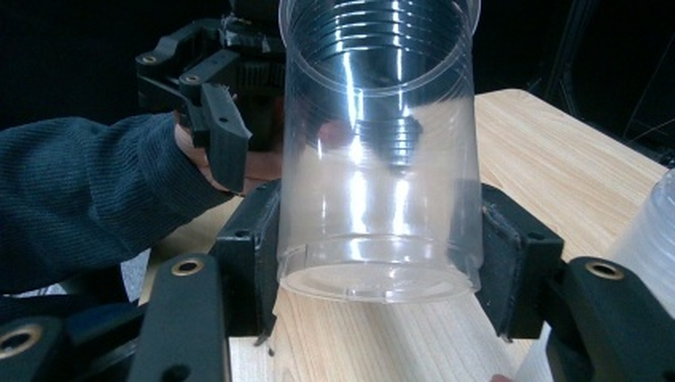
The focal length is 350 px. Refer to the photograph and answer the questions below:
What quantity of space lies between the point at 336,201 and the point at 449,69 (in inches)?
1.65

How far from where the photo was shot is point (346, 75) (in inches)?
3.11

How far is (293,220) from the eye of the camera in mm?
80

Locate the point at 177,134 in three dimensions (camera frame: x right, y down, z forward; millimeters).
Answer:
(-113, -40, 246)

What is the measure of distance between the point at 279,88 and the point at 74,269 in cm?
26.2

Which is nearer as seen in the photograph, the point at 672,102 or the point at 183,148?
the point at 183,148

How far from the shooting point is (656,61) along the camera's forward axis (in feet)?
3.64

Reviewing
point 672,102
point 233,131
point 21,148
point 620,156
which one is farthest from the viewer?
point 672,102

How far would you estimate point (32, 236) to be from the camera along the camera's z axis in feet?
0.91

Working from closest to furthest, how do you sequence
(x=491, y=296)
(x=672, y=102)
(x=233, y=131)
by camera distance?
(x=491, y=296) → (x=233, y=131) → (x=672, y=102)

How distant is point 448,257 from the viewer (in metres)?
0.07

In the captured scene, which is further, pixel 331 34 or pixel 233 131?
pixel 233 131

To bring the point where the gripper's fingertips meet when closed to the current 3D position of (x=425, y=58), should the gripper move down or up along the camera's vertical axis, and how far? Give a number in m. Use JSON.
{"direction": "up", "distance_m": 0.037}

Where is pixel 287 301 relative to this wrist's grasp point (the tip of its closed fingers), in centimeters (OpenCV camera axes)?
(-5.3, 9.3, 19.6)

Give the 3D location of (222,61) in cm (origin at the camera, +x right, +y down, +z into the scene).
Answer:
(-5.1, -5.7, 15.2)

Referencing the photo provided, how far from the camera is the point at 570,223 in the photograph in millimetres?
354

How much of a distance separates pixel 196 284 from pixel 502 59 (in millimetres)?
1498

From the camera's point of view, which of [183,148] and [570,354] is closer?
[570,354]

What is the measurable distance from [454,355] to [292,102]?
0.25m

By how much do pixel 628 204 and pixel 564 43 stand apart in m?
1.14

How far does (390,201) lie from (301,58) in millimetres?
42

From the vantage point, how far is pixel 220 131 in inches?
4.29

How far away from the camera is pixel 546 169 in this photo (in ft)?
1.40

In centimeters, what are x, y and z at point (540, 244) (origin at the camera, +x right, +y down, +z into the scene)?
(4.2, 1.1, 7.1)

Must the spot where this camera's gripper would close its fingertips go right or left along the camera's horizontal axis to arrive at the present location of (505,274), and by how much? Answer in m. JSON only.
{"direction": "right", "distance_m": 0.029}

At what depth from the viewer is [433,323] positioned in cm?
28.1

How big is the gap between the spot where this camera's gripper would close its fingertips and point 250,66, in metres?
0.11
